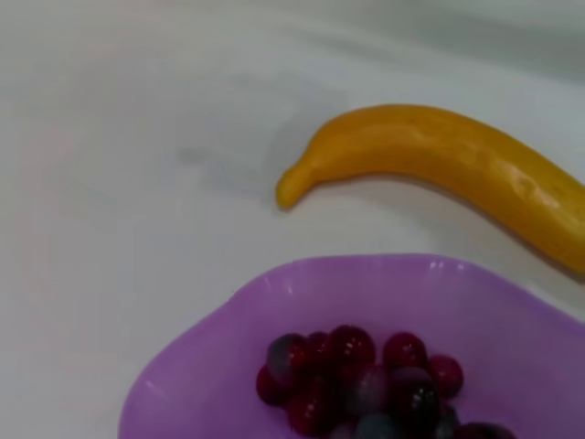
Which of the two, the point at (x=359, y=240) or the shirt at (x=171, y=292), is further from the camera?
not in view
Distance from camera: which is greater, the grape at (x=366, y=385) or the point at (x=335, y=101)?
point at (x=335, y=101)
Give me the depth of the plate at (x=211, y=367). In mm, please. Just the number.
252
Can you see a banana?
yes
